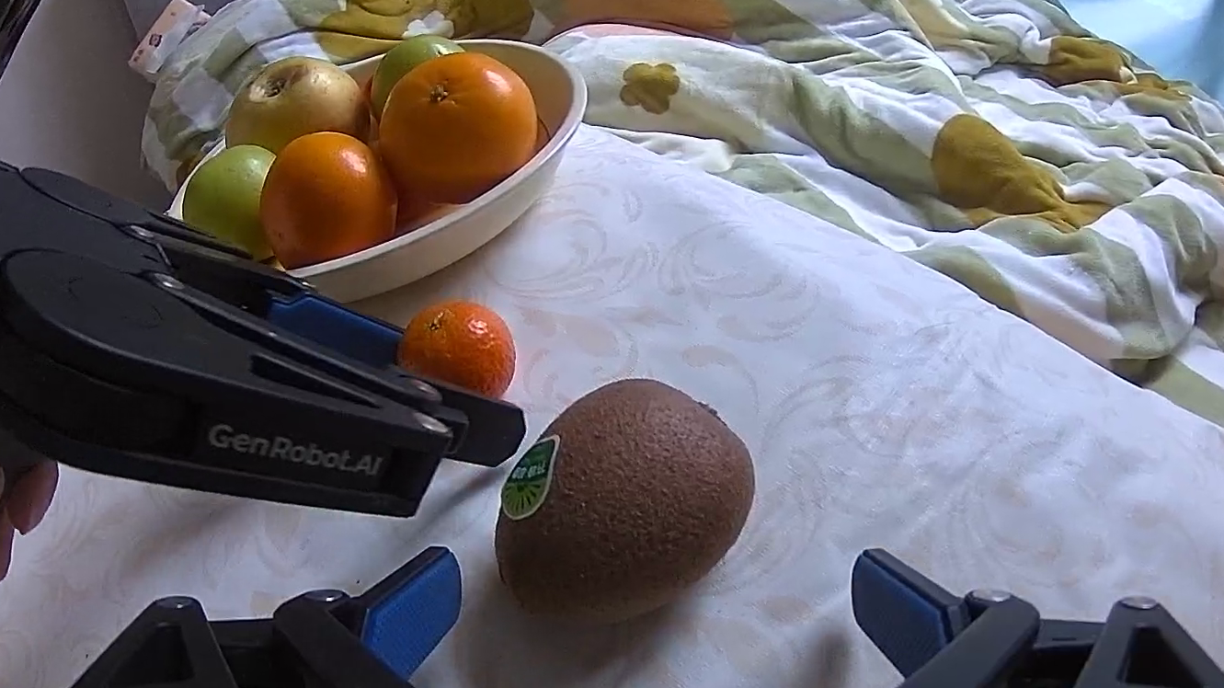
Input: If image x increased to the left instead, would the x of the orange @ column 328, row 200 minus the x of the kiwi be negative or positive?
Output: Positive
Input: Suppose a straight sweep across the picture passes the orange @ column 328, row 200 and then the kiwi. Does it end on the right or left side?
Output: Right
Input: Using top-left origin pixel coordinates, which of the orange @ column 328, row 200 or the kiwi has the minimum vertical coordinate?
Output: The orange
